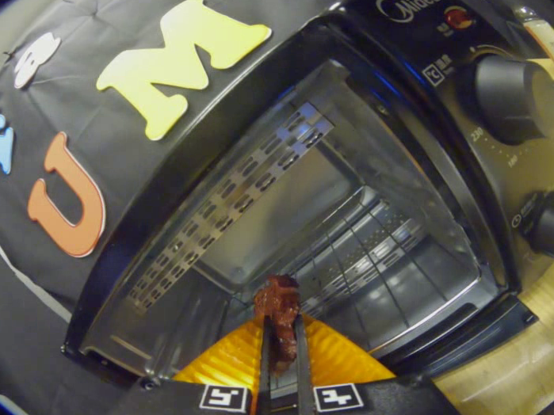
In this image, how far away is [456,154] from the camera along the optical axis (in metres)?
0.07

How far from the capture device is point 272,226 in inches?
11.33

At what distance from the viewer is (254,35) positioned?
394mm

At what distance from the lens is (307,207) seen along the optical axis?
279 mm

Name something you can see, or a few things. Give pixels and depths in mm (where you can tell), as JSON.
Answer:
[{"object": "toaster oven door", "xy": [468, 343], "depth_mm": 86}, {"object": "bottle", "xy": [544, 35]}, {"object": "wire rack", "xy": [373, 244]}, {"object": "larger knob", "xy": [513, 98]}, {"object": "perforated metal wall", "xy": [223, 204]}]

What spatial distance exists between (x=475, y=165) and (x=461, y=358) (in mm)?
117

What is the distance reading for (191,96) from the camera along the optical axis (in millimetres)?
432

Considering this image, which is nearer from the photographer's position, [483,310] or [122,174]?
[483,310]

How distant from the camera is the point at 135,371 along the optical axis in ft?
0.43

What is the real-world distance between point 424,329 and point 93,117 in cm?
68.7

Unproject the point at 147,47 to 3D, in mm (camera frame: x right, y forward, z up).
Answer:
(-295, 403, 417)

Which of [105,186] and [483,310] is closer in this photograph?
[483,310]

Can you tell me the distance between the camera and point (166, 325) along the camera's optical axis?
0.20 metres

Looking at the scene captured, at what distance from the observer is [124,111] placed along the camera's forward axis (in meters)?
0.44

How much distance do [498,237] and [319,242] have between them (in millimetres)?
205

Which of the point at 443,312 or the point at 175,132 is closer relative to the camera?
the point at 443,312

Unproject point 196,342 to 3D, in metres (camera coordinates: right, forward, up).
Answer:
(-0.078, 0.203, -0.147)
